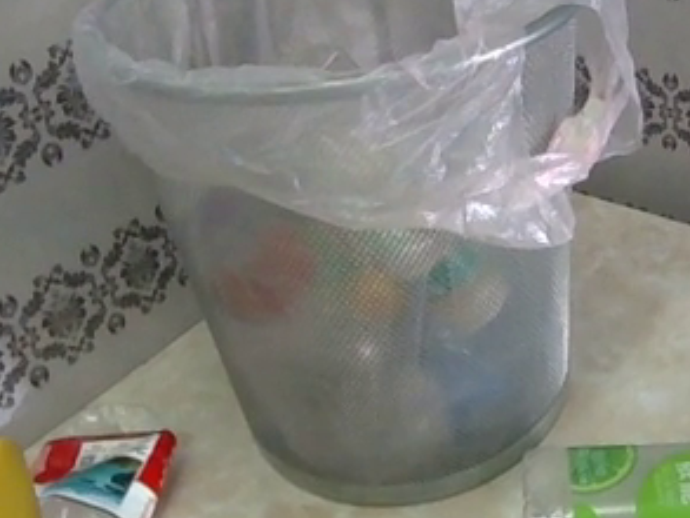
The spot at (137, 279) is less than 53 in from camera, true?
Yes.
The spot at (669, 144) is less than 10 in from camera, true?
No.
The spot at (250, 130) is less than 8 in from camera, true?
No.
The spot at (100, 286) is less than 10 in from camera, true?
No.
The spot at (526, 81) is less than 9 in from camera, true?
No.
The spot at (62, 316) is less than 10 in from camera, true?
No.
